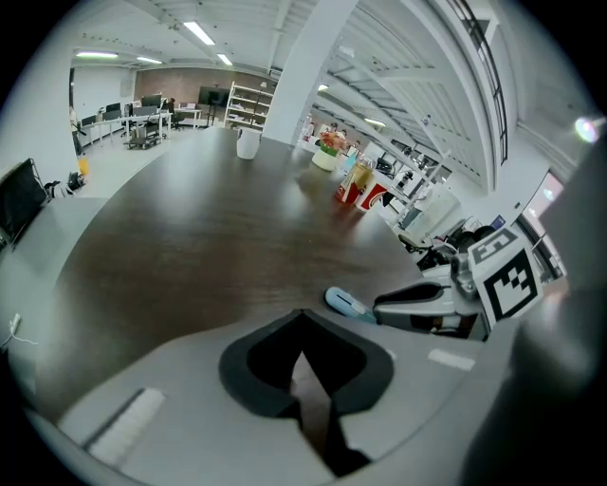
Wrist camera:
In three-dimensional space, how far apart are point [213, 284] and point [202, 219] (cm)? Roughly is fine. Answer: 12 cm
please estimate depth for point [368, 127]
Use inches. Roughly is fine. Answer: 38 in
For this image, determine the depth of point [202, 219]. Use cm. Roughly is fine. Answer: 20 cm
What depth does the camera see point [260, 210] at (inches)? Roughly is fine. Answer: 11 in
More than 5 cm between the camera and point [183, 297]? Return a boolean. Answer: true
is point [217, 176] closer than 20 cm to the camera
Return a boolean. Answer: false
